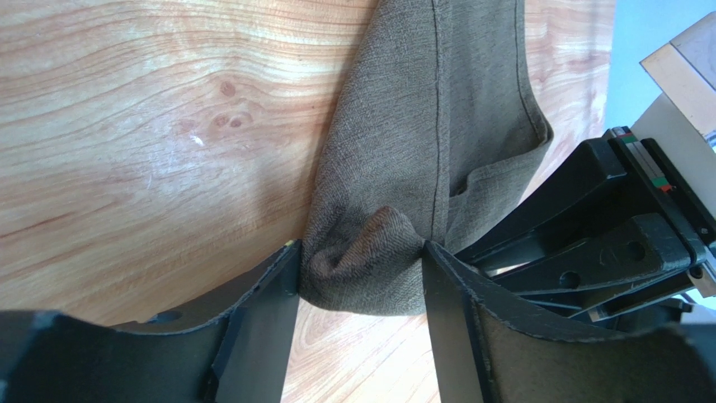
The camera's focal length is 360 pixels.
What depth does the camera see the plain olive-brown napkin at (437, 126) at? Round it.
21 cm
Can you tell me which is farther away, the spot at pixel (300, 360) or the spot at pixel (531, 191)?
the spot at pixel (531, 191)
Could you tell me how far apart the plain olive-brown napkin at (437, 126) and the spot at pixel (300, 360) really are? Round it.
14 cm
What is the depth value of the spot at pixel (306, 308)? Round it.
16 cm
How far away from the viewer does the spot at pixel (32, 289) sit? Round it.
9 cm
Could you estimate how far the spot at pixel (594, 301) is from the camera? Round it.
17 cm
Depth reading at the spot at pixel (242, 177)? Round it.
13 cm
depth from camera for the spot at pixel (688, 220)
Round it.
14 cm
